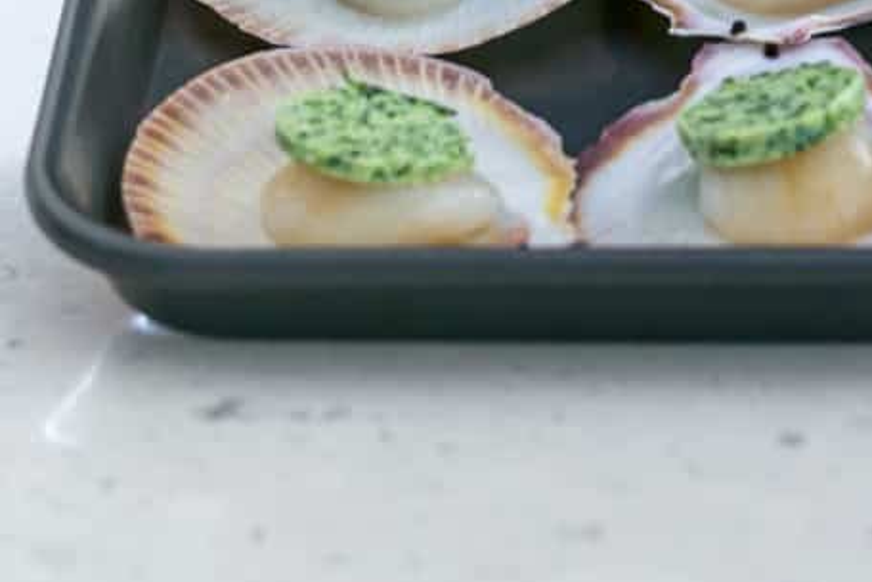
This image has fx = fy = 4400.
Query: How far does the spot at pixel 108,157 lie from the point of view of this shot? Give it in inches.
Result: 31.7 inches
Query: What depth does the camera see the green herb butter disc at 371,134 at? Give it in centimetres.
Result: 77.8 centimetres
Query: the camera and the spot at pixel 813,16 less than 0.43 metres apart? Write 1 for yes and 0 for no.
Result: 0
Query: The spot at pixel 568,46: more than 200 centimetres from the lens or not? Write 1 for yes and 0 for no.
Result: 0
